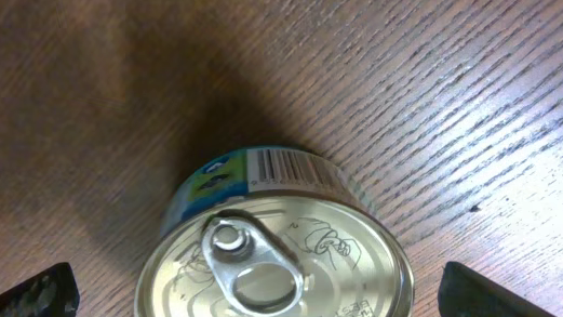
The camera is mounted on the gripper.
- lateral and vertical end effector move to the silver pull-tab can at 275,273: Right 0.4 cm; up 0.4 cm.
